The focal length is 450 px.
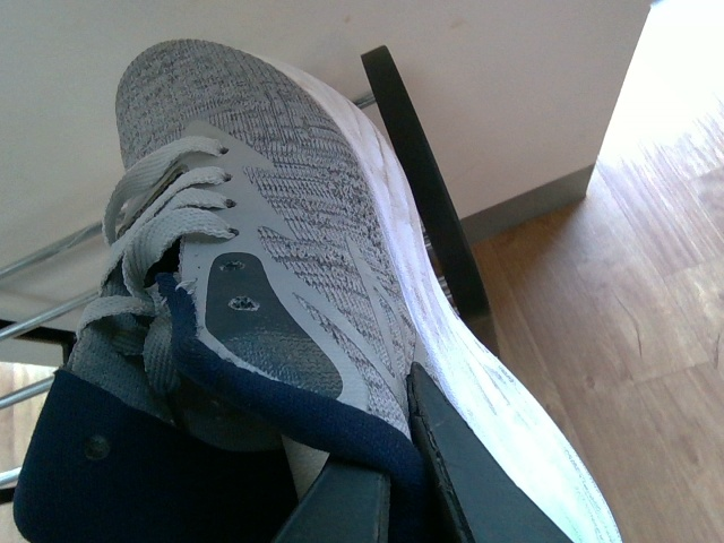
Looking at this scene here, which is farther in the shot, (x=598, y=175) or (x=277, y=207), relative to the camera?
(x=598, y=175)

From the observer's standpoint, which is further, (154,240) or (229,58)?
(229,58)

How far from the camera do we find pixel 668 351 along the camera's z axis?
0.643 metres

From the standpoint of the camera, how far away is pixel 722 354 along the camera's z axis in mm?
622

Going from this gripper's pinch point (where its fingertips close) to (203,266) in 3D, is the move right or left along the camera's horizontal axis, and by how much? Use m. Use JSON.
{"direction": "left", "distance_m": 0.040}

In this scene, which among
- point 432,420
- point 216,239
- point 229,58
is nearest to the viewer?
point 432,420

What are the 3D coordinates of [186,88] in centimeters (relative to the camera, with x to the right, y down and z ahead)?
(-6.4, -6.8, 16.2)

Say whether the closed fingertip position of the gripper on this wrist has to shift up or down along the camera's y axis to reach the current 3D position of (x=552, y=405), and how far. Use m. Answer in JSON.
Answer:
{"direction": "down", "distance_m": 0.172}

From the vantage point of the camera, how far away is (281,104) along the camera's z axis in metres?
0.148

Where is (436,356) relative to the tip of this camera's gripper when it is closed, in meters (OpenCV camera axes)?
(0.010, -0.004, 0.006)

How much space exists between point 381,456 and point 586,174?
712mm

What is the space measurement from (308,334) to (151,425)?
0.193 feet

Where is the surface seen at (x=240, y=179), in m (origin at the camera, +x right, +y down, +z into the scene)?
(-0.032, -0.026, 0.120)

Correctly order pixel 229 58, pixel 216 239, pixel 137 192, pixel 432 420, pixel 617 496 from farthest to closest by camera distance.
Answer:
pixel 617 496, pixel 229 58, pixel 137 192, pixel 216 239, pixel 432 420

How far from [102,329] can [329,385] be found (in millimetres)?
70

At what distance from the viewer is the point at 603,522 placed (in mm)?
112

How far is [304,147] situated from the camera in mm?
136

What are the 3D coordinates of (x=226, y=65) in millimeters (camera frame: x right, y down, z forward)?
(-50, -78, 165)

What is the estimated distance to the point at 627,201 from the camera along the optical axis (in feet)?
2.343

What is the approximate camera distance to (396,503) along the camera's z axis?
0.066 meters

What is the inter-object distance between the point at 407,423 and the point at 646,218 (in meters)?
0.767

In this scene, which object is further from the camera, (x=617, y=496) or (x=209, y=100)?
(x=617, y=496)

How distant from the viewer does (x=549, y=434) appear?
0.124 metres

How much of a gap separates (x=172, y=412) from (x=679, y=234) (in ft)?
2.569

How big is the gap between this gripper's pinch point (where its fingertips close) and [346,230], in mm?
39

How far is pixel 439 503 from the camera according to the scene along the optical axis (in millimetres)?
66

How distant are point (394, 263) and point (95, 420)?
8.2cm
